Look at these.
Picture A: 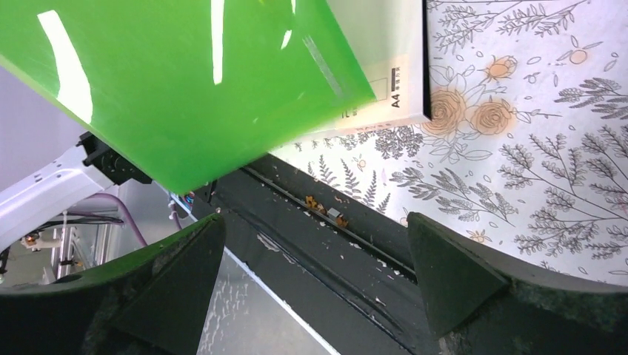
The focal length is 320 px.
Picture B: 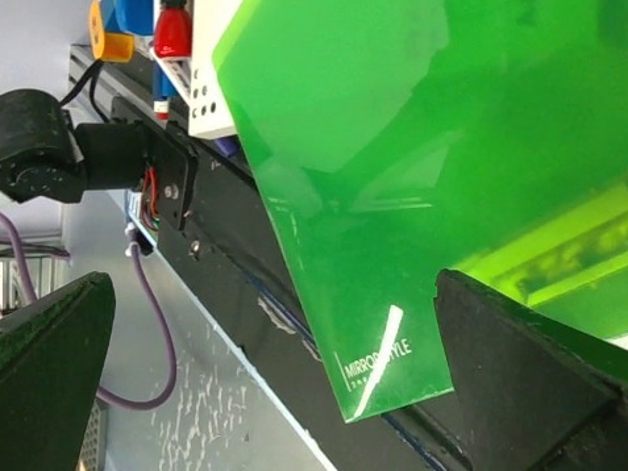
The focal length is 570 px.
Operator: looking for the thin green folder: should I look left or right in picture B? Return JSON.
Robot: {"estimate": "right"}
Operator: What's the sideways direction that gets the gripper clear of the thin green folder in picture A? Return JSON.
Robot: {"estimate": "right"}
